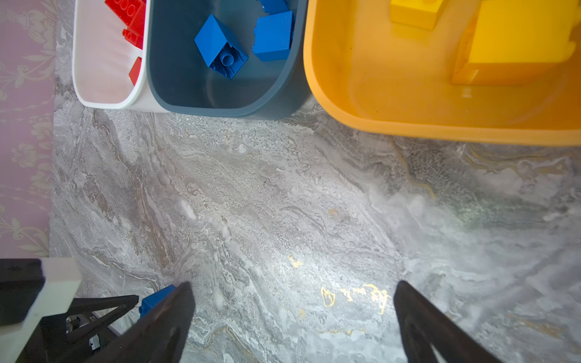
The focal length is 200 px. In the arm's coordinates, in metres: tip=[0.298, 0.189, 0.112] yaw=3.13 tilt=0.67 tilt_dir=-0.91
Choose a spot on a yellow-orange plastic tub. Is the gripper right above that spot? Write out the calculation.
Yellow-orange plastic tub: at (380, 66)
Where the gripper would land: (339, 239)
Gap right in the picture ≈ 0.036 m
Gap up in the picture ≈ 0.136 m
Picture right, in the arm's axes = (cos(yaw), sin(yaw)) = (cos(3.13), sin(3.13)) = (-1.000, 0.012)
Picture up, in the arm's axes = (-sin(yaw), cos(yaw)) = (-0.012, -1.000)
Move = gap right × picture right + gap up × picture up = 0.036 × (-1.000, 0.012) + 0.136 × (-0.012, -1.000) = (-0.038, -0.136) m
Goal = tip + move = (0.298, 0.189) + (-0.038, -0.136) = (0.260, 0.053) m
Length of the move = √((-0.038)² + (-0.136)²) = 0.141 m
Lined up (within 0.02 m)? 0.141 ≥ 0.02, so no
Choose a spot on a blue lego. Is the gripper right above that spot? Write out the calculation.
Blue lego: at (224, 57)
Where the gripper would land: (339, 239)
Gap right in the picture ≈ -0.113 m
Gap up in the picture ≈ 0.175 m
Picture right, in the arm's axes = (cos(yaw), sin(yaw)) = (cos(3.13), sin(3.13)) = (-1.000, 0.012)
Picture up, in the arm's axes = (-sin(yaw), cos(yaw)) = (-0.012, -1.000)
Move = gap right × picture right + gap up × picture up = -0.113 × (-1.000, 0.012) + 0.175 × (-0.012, -1.000) = (0.111, -0.176) m
Goal = tip + move = (0.298, 0.189) + (0.111, -0.176) = (0.409, 0.013) m
Length of the move = √(0.111² + (-0.176)²) = 0.208 m
Lined up (within 0.02 m)? 0.208 ≥ 0.02, so no
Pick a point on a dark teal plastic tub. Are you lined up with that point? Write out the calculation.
Dark teal plastic tub: at (174, 57)
Where the gripper would land: (339, 239)
Gap right in the picture ≈ -0.158 m
Gap up in the picture ≈ 0.173 m
Picture right, in the arm's axes = (cos(yaw), sin(yaw)) = (cos(3.13), sin(3.13)) = (-1.000, 0.012)
Picture up, in the arm's axes = (-sin(yaw), cos(yaw)) = (-0.012, -1.000)
Move = gap right × picture right + gap up × picture up = -0.158 × (-1.000, 0.012) + 0.173 × (-0.012, -1.000) = (0.156, -0.175) m
Goal = tip + move = (0.298, 0.189) + (0.156, -0.175) = (0.454, 0.014) m
Length of the move = √(0.156² + (-0.175)²) = 0.234 m
Lined up (within 0.02 m)? 0.234 ≥ 0.02, so no
